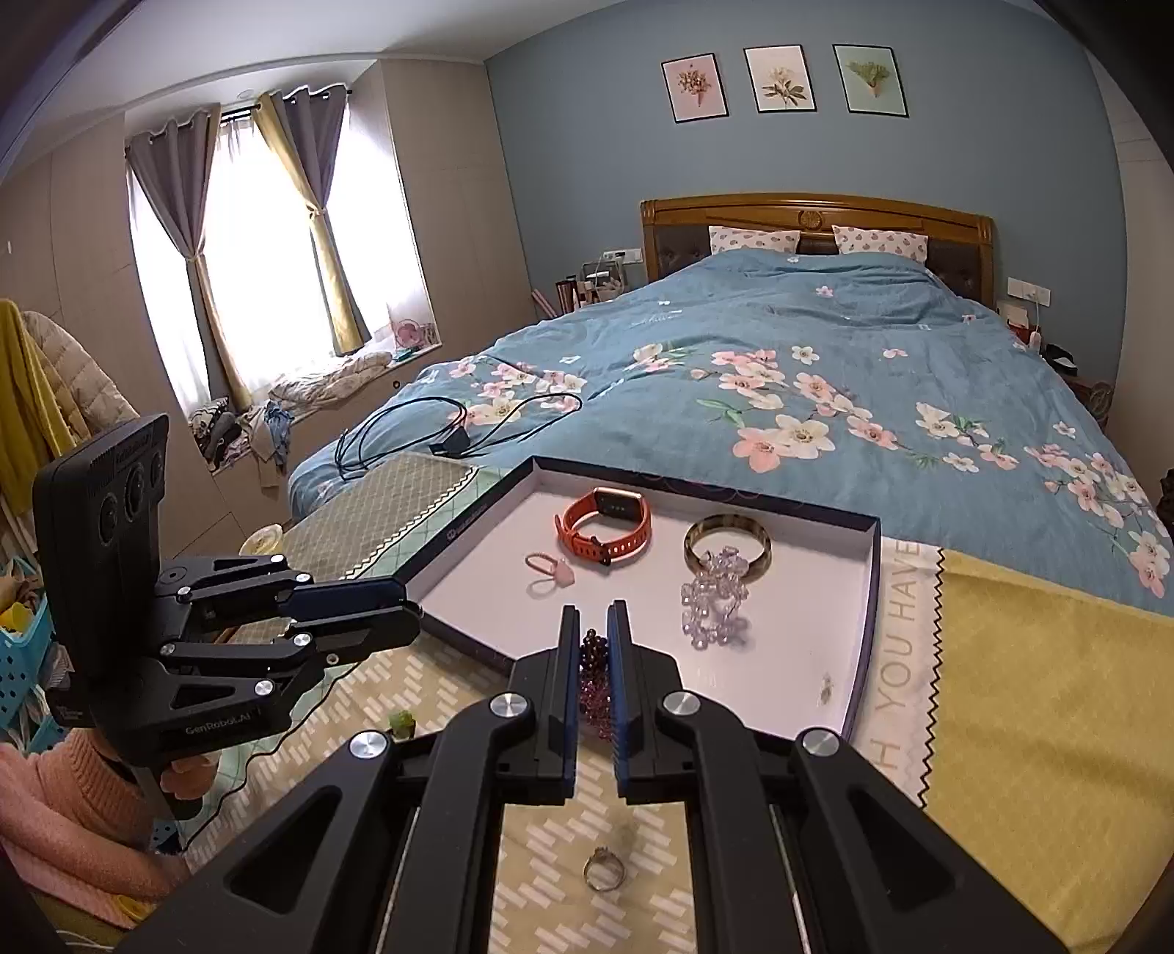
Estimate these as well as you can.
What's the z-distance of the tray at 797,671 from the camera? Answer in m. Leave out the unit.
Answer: 0.221
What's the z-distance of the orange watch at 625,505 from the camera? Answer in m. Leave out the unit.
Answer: 0.347
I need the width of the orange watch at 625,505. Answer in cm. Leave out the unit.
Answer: 6.8
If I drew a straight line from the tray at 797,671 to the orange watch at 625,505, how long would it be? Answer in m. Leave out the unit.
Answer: 0.180
